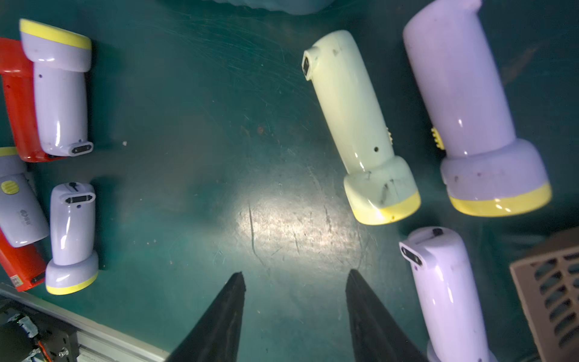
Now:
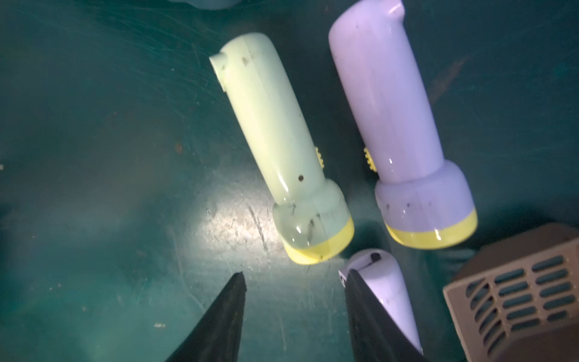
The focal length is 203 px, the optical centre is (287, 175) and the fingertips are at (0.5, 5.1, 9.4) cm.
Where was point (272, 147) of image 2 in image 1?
[350, 123]
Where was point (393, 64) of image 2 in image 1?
[468, 50]
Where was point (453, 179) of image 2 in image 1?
[525, 152]
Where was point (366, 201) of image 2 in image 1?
[429, 180]
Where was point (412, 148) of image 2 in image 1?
[484, 124]
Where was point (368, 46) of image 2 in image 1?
[443, 35]
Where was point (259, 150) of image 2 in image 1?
[337, 126]
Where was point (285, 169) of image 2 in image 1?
[360, 142]
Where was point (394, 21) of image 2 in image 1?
[469, 12]
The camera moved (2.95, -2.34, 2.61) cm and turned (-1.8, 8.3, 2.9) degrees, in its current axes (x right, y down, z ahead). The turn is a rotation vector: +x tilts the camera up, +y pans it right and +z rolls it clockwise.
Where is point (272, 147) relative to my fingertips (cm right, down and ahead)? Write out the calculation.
Same point in image 1: (350, 123)
Lens distortion: small
Without the rotation = (350, 123) rotated by (1.8, -8.3, -2.9) degrees = (317, 116)
Parallax in x = 317 − 272 = 45 px
Pixels from centre = 317 − 287 = 30 px
Depth = (focal length × move right − pixels from centre × move ahead) / parallax = (203 × 2.95 − 30 × 2.61) / 45 = (598.85 − 78.3) / 45 = 520.55 / 45 = 11.6 cm
Right of the camera = (x − centre x) × depth / focal length = (272 − 287) × 11.6 / 203 = -0.9 cm
Down from the camera = (y − centre y) × depth / focal length = (147 − 175) × 11.6 / 203 = -1.6 cm
Offset = (right, down, depth) − fingertips = (-0.9, -1.6, 11.6) − (0.5, 5.1, 9.4) = (-1.4, -6.7, 2.2) cm
Between the fingers? no
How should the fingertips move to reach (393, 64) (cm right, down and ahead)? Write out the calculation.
Same point in image 1: (468, 50)
Lens distortion: small
Without the rotation = (468, 50) rotated by (1.8, -8.3, -2.9) degrees = (418, 47)
Parallax in x = 418 − 393 = 25 px
Pixels from centre = 418 − 287 = 131 px
Depth = (focal length × move right − pixels from centre × move ahead) / parallax = (203 × 2.95 − 131 × 2.61) / 25 = (598.85 − 341.91) / 25 = 256.94 / 25 = 10.3 cm
Right of the camera ≈ 5.4 cm
Down from the camera ≈ -5.2 cm
Offset = (right, down, depth) − fingertips = (5.4, -5.2, 10.3) − (0.5, 5.1, 9.4) = (4.9, -10.3, 0.9) cm
Between the fingers? no
